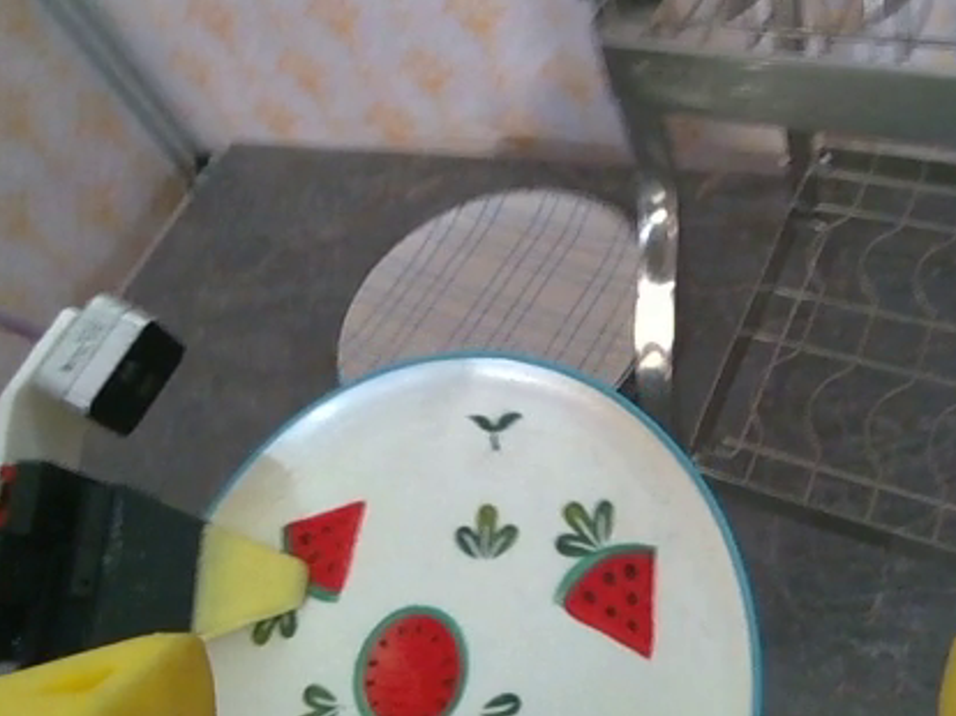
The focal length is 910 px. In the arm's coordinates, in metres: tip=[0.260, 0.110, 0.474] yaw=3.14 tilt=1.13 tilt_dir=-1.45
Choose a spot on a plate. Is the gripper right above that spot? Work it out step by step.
Plate: at (506, 698)
Where the gripper would land: below the image
Offset right in the image: about -0.070 m
Offset up in the image: about 0.053 m
Image right, in the arm's axes = (cos(yaw), sin(yaw)) = (cos(3.14), sin(3.14)) = (-1.000, 0.002)
Image up, in the arm's axes = (-sin(yaw), cos(yaw)) = (-0.002, -1.000)
Move = offset right * image right + offset up * image up = -0.070 * (-1.000, 0.002) + 0.053 * (-0.002, -1.000) = (0.070, -0.053) m
New position = tip + move = (0.260, 0.110) + (0.070, -0.053) = (0.330, 0.057) m
Distance to move = sqrt(0.070^2 + (-0.053)^2) = 0.088 m
Lined up (within 0.02 m)? 0.088 >= 0.02, so no
